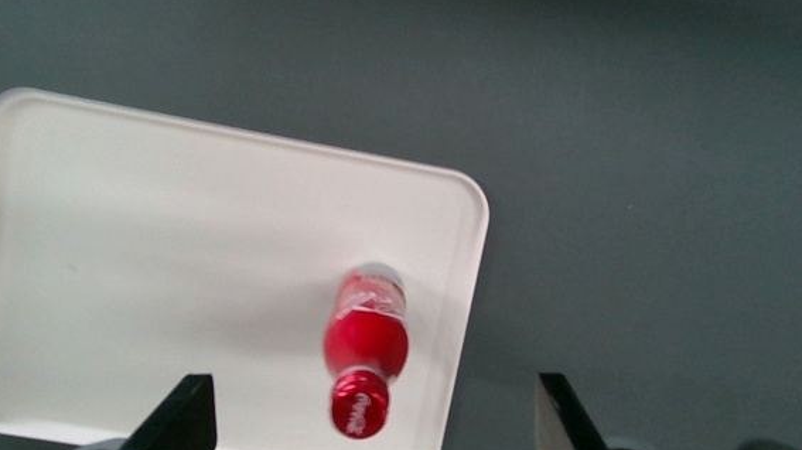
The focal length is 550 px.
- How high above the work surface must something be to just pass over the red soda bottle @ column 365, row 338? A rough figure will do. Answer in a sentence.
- It reaches 16 cm.
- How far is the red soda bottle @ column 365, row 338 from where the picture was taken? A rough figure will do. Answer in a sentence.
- I'd estimate 30 cm.
